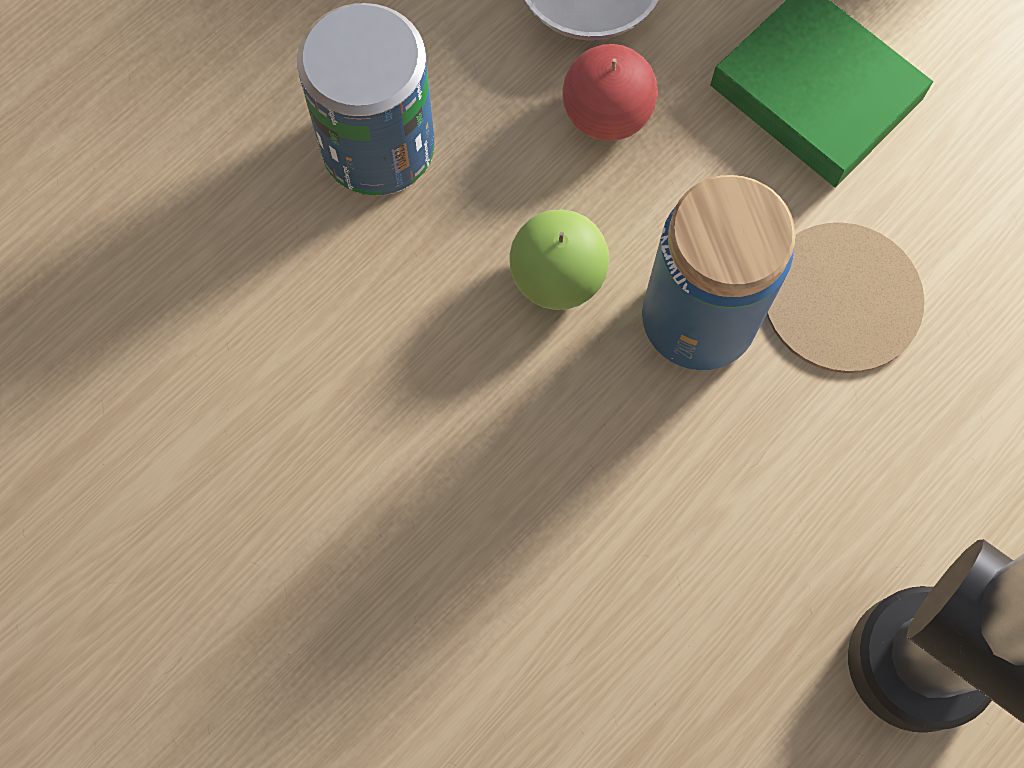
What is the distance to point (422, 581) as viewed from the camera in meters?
0.766

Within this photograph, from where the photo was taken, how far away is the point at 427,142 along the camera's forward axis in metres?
0.819

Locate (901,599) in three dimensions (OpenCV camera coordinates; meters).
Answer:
(0.217, 0.120, 0.729)

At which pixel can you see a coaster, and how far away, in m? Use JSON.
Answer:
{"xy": [847, 299], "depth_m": 0.818}

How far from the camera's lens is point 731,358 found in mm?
792

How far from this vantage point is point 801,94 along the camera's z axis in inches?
33.09

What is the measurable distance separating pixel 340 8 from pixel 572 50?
0.183 meters

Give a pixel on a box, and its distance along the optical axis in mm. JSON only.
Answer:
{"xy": [820, 85], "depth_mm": 843}

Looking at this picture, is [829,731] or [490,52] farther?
[490,52]

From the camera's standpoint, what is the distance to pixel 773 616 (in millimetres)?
761

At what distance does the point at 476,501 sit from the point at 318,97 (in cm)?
25.2

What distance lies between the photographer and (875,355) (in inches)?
31.76

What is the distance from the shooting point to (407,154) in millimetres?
802

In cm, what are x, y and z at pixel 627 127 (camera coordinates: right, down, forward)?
(7.3, -16.1, 82.2)

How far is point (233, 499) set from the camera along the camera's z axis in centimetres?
78.1

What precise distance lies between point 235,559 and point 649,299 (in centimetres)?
28.8

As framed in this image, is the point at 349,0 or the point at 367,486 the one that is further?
the point at 349,0

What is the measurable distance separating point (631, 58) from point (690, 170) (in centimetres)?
8.4

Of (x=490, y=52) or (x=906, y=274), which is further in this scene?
(x=490, y=52)
